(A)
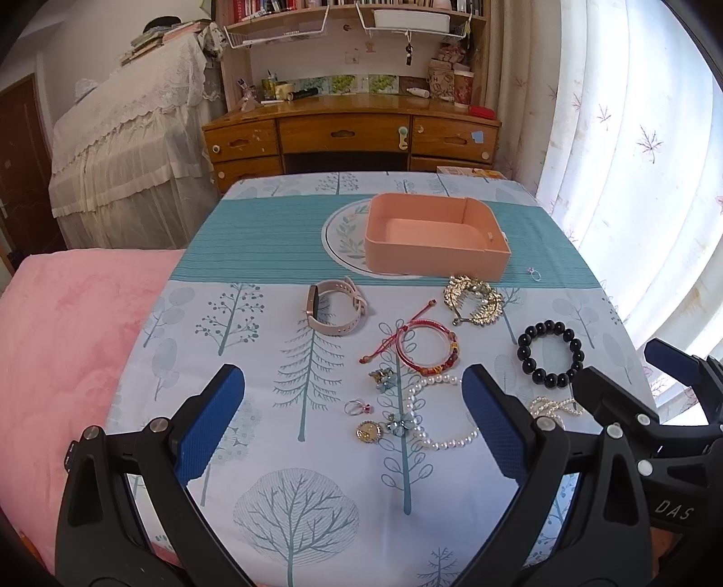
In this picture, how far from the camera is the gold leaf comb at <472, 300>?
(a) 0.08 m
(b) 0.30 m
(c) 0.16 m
(b) 0.30 m
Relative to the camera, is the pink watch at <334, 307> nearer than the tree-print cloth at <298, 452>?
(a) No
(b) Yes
(a) No
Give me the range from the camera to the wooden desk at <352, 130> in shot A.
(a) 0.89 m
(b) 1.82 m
(a) 0.89 m
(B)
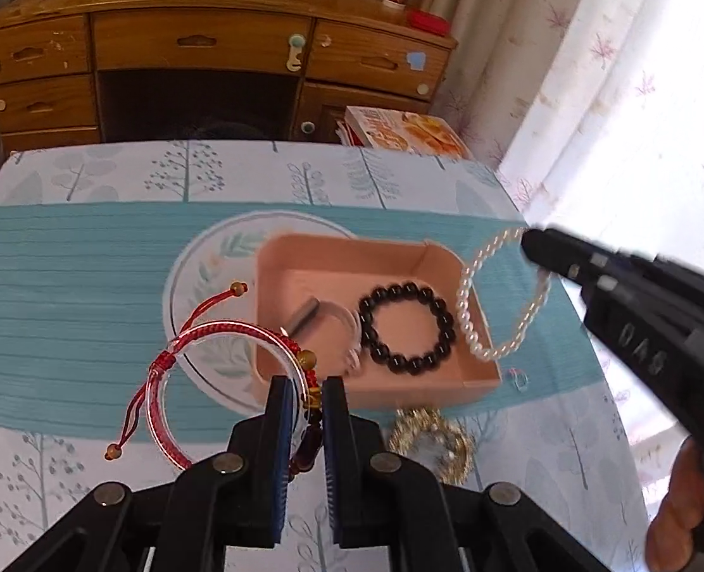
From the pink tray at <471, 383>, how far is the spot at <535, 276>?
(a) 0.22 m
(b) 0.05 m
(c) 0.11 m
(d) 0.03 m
(a) 0.22 m
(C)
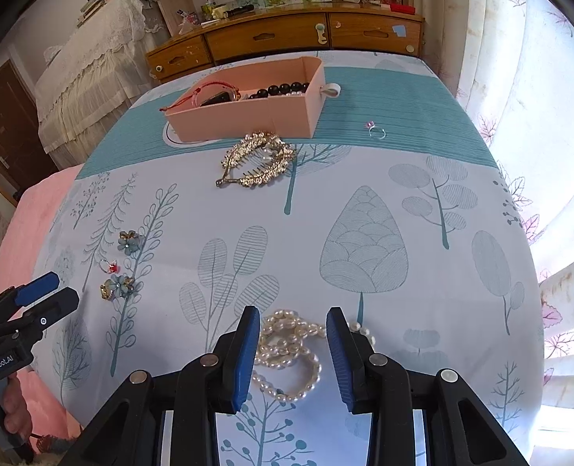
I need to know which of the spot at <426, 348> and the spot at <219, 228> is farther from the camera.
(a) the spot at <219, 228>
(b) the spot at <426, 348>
(a) the spot at <219, 228>
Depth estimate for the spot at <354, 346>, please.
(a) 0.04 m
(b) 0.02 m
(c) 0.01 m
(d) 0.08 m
(d) 0.08 m
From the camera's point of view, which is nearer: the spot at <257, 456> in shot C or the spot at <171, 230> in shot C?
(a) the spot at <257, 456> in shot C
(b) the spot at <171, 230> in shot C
(a) the spot at <257, 456> in shot C
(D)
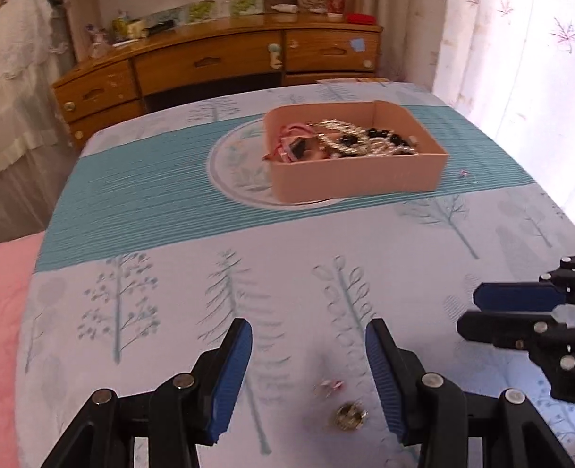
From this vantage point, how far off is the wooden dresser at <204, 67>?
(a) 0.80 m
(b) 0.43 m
(a) 0.80 m
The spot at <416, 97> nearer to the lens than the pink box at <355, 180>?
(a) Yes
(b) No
(b) No
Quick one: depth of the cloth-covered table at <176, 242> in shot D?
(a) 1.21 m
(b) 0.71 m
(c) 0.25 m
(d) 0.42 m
(c) 0.25 m
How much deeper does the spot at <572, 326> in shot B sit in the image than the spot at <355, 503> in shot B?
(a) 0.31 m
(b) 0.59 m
(a) 0.31 m
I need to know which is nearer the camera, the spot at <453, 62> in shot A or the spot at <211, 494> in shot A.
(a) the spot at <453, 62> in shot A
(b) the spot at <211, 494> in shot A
(b) the spot at <211, 494> in shot A
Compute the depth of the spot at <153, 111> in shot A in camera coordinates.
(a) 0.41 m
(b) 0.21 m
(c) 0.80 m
(c) 0.80 m
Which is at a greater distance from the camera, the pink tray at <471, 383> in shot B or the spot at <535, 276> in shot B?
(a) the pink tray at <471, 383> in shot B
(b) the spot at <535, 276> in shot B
(b) the spot at <535, 276> in shot B
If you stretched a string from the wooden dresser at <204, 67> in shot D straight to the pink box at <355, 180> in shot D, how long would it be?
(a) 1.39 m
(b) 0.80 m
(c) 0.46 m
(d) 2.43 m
(b) 0.80 m
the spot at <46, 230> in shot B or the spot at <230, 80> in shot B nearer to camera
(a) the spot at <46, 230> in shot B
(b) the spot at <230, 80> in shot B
(a) the spot at <46, 230> in shot B
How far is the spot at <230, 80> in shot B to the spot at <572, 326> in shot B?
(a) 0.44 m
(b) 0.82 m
(b) 0.82 m
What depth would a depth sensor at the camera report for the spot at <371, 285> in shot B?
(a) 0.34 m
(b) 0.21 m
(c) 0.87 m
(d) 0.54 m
(a) 0.34 m
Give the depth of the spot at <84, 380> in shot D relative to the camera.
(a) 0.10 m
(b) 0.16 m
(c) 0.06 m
(b) 0.16 m
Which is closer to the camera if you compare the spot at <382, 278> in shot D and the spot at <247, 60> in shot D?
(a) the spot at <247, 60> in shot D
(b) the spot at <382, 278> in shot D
(b) the spot at <382, 278> in shot D
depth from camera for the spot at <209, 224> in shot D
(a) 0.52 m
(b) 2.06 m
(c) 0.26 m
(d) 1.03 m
(c) 0.26 m
